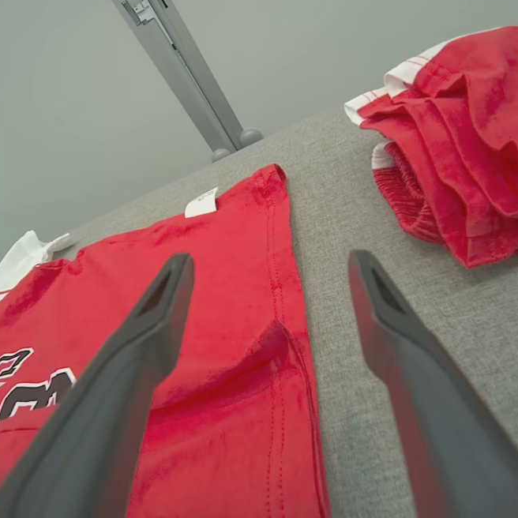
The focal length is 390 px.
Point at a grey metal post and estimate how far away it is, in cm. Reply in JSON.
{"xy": [178, 45], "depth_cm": 58.6}
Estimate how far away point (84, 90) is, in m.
0.62
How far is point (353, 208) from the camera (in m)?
0.23
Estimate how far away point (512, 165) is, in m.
0.15
